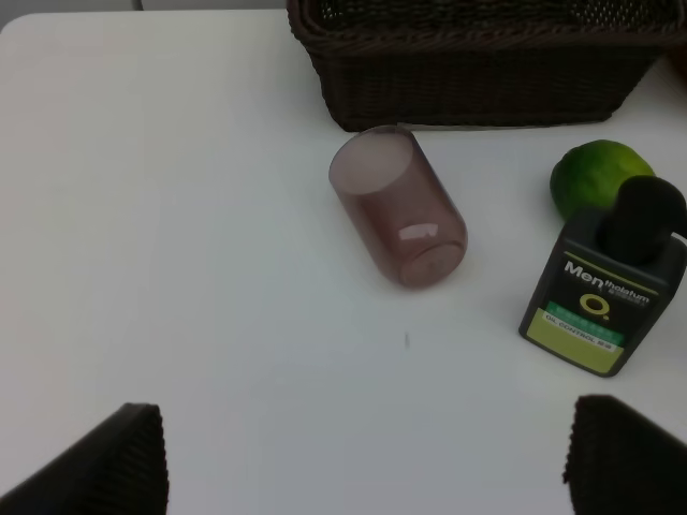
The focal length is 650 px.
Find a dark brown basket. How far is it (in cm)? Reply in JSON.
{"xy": [471, 75], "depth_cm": 48.0}
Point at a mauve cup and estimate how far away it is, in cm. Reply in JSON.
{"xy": [398, 209], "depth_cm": 40.8}
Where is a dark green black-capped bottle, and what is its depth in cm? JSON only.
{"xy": [607, 295], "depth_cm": 34.3}
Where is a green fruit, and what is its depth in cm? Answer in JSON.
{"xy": [598, 175], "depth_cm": 44.0}
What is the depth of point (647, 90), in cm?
56.7
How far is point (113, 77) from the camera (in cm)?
56.6
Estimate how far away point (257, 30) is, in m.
0.61
